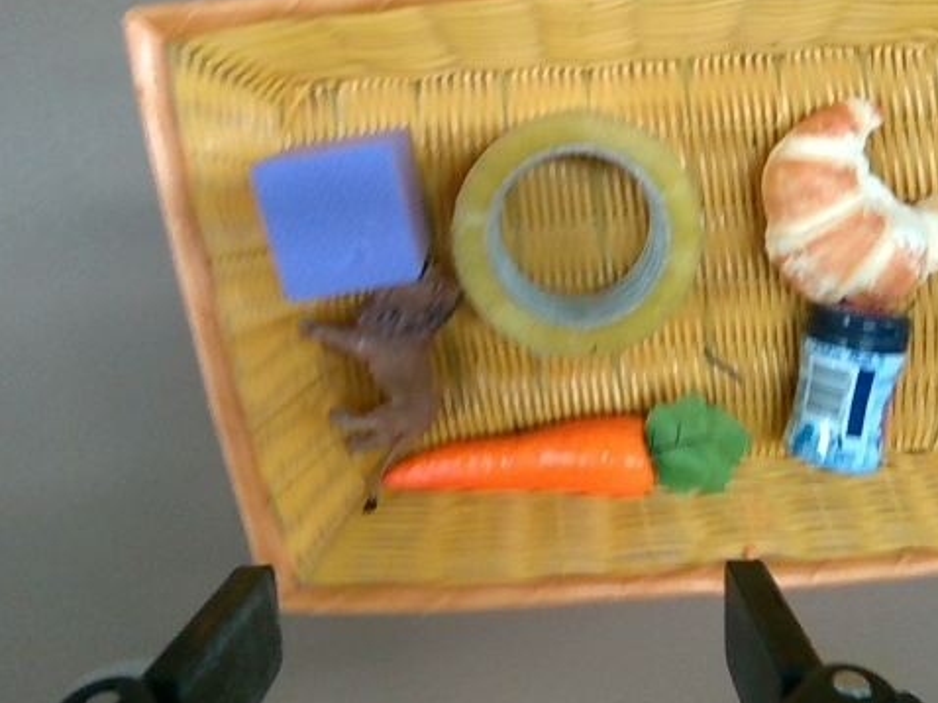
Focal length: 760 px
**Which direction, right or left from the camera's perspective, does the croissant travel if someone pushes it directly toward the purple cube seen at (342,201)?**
Left

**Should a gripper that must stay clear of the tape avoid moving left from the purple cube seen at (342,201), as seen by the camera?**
No

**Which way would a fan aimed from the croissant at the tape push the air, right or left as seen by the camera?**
Left

